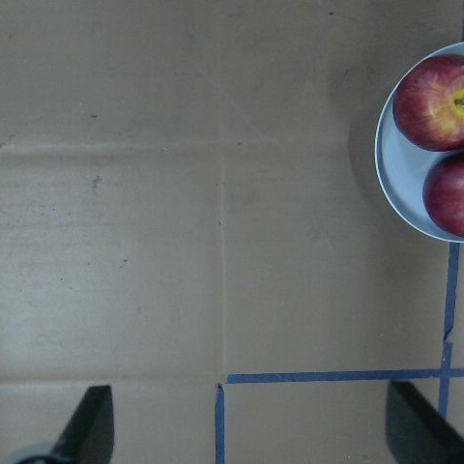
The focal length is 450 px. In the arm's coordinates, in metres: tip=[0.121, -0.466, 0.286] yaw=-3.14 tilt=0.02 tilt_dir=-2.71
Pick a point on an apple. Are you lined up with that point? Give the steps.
Apple: at (447, 99)
Spot straight below the gripper: (223, 263)
Error right in the picture ≈ 0.178 m
Error up in the picture ≈ 0.141 m
Picture right, in the arm's axes = (cos(yaw), sin(yaw)) = (cos(-3.14), sin(-3.14)) = (-1.000, -0.002)
Picture up, in the arm's axes = (-sin(yaw), cos(yaw)) = (0.002, -1.000)
Move = error right · picture right + error up · picture up = 0.178 · (-1.000, -0.002) + 0.141 · (0.002, -1.000) = (-0.178, -0.141) m
Goal = tip + move = (0.121, -0.466) + (-0.178, -0.141) = (-0.057, -0.607) m
Length of the move = √((-0.178)² + (-0.141)²) = 0.227 m
Lined up (within 0.02 m)? 0.227 ≥ 0.02, so no
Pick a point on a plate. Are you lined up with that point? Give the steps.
Plate: at (403, 164)
Spot straight below the gripper: (223, 263)
Error right in the picture ≈ 0.172 m
Error up in the picture ≈ 0.093 m
Picture right, in the arm's axes = (cos(yaw), sin(yaw)) = (cos(-3.14), sin(-3.14)) = (-1.000, -0.002)
Picture up, in the arm's axes = (-sin(yaw), cos(yaw)) = (0.002, -1.000)
Move = error right · picture right + error up · picture up = 0.172 · (-1.000, -0.002) + 0.093 · (0.002, -1.000) = (-0.172, -0.093) m
Goal = tip + move = (0.121, -0.466) + (-0.172, -0.093) = (-0.051, -0.559) m
Length of the move = √((-0.172)² + (-0.093)²) = 0.196 m
Lined up (within 0.02 m)? 0.196 ≥ 0.02, so no
